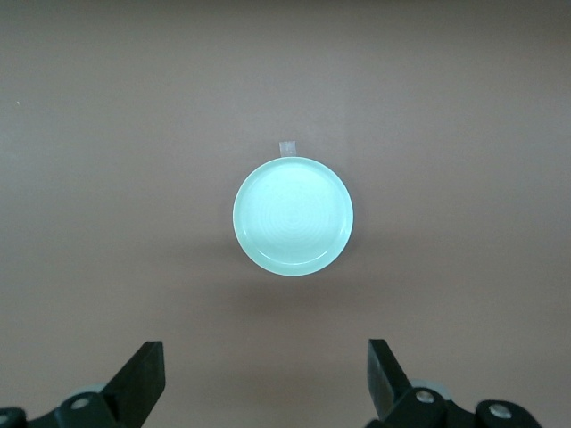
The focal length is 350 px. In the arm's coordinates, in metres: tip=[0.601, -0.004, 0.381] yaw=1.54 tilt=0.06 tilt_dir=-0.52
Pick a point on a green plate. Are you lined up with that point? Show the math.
Green plate: at (292, 204)
Going straight down, the gripper lands at: (288, 222)
Offset right in the image ≈ 0.006 m
Offset up in the image ≈ 0.028 m
Image right, in the arm's axes = (cos(yaw), sin(yaw)) = (cos(1.54), sin(1.54)) = (0.031, 1.000)
Image up, in the arm's axes = (-sin(yaw), cos(yaw)) = (-1.000, 0.031)
Move = offset right × image right + offset up × image up = 0.006 × (0.031, 1.000) + 0.028 × (-1.000, 0.031) = (-0.028, 0.007) m
Goal = tip + move = (0.601, -0.004) + (-0.028, 0.007) = (0.573, 0.003) m
Distance to move = √((-0.028)² + 0.007²) = 0.029 m
Lined up (within 0.02 m)? 0.029 ≥ 0.02, so no
